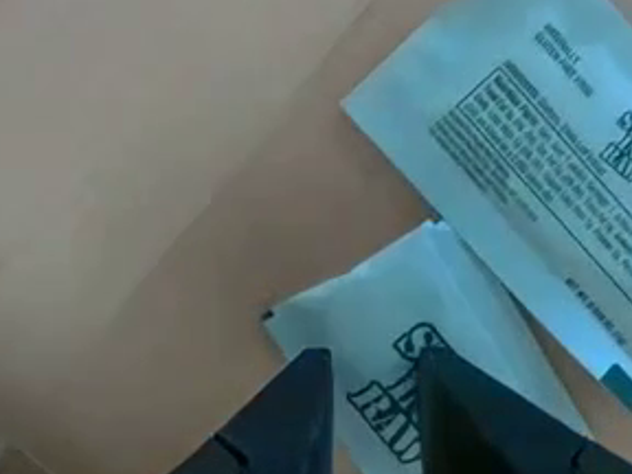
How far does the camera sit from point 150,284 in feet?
0.349

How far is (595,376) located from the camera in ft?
0.342

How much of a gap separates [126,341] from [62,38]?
0.046m

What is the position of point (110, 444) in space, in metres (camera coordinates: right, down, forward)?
(-0.033, 0.034, 0.112)

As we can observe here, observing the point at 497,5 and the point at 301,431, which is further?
the point at 497,5

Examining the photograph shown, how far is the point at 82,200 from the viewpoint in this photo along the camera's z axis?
10.5 cm

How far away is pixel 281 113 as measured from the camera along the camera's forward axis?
0.100m

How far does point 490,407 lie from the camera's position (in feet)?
0.263

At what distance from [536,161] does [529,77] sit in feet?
0.037

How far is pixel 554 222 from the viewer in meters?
0.101

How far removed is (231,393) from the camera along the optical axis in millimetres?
109

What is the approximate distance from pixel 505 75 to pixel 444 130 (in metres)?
0.011

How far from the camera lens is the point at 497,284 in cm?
10.3

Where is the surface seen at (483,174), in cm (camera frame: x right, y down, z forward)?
(2.3, -0.9, 10.0)

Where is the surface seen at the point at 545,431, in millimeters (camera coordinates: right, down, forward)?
(24, 20, 74)

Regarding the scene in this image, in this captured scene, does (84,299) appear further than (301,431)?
Yes

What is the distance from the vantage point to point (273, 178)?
102 mm

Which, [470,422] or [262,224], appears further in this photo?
[262,224]

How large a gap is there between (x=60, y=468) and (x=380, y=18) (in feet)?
0.283

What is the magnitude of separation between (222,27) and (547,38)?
0.044 meters

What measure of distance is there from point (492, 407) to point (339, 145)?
0.041 metres
